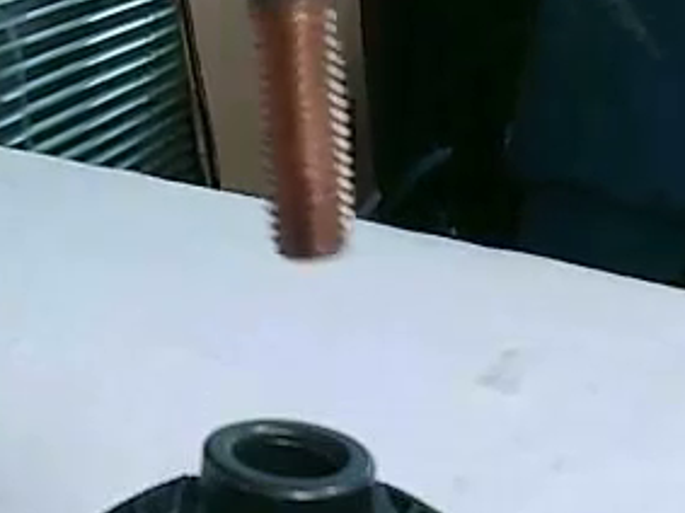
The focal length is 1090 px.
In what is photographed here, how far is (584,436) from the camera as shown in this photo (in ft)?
1.12

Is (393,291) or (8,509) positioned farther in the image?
(393,291)

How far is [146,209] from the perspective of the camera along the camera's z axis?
1.607ft

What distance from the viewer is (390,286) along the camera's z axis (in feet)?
1.40

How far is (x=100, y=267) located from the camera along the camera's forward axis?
1.442 ft

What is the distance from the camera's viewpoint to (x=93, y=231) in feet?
1.54

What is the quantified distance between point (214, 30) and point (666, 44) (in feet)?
2.41

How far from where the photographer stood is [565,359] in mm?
381

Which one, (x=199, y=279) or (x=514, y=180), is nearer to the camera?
(x=199, y=279)

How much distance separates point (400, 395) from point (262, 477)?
0.24m

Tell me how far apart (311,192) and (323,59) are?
1.3cm

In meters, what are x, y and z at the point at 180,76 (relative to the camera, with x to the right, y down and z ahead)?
(-0.166, -0.184, 1.131)

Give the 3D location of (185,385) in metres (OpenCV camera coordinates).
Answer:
(-0.053, 0.043, 0.363)

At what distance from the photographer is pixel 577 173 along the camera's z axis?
0.48 meters

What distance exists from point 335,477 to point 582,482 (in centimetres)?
21.6

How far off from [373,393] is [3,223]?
20.3 centimetres

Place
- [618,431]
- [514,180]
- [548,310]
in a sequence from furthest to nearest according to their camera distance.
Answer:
[514,180] > [548,310] > [618,431]

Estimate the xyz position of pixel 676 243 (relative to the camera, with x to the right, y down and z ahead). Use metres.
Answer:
(0.144, -0.005, 0.476)

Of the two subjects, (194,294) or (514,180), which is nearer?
(194,294)

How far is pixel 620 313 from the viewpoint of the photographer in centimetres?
41.1

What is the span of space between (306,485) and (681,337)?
0.30 metres

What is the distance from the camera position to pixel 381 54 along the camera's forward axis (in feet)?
4.74

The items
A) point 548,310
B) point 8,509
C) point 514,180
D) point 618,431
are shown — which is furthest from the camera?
point 514,180
